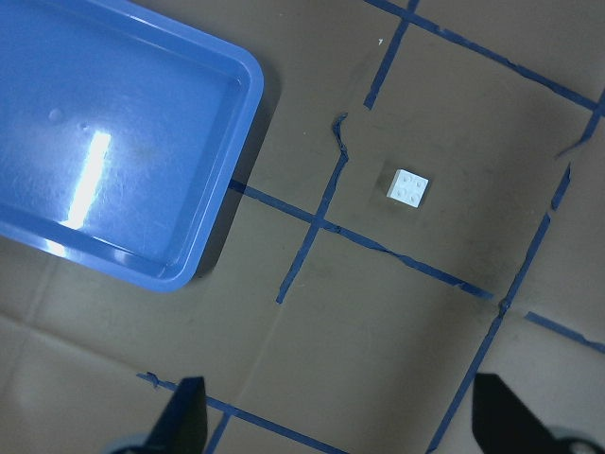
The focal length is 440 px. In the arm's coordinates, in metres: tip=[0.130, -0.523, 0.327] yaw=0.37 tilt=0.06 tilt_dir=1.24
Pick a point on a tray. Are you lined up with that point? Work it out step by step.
Tray: pixel (129, 106)
Going straight down, the gripper lands at: (305, 264)
Error right in the picture ≈ -0.186 m
Error up in the picture ≈ 0.174 m
Picture right, in the arm's axes = (cos(yaw), sin(yaw)) = (cos(0.37), sin(0.37)) = (0.932, 0.362)
Picture up, in the arm's axes = (-sin(yaw), cos(yaw)) = (-0.362, 0.932)
Move = error right * picture right + error up * picture up = -0.186 * (0.932, 0.362) + 0.174 * (-0.362, 0.932) = (-0.236, 0.095) m
Goal = tip + move = (0.130, -0.523) + (-0.236, 0.095) = (-0.106, -0.428) m
Length of the move = sqrt((-0.236)^2 + 0.095^2) = 0.254 m
Lined up (within 0.02 m)? 0.254 >= 0.02, so no
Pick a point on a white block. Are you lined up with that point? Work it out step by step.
White block: pixel (408, 186)
Going straight down, the gripper lands at: (305, 264)
Error right in the picture ≈ 0.111 m
Error up in the picture ≈ 0.085 m
Picture right, in the arm's axes = (cos(yaw), sin(yaw)) = (cos(0.37), sin(0.37)) = (0.932, 0.362)
Picture up, in the arm's axes = (-sin(yaw), cos(yaw)) = (-0.362, 0.932)
Move = error right * picture right + error up * picture up = 0.111 * (0.932, 0.362) + 0.085 * (-0.362, 0.932) = (0.073, 0.119) m
Goal = tip + move = (0.130, -0.523) + (0.073, 0.119) = (0.203, -0.404) m
Length of the move = sqrt(0.073^2 + 0.119^2) = 0.140 m
Lined up (within 0.02 m)? 0.140 >= 0.02, so no
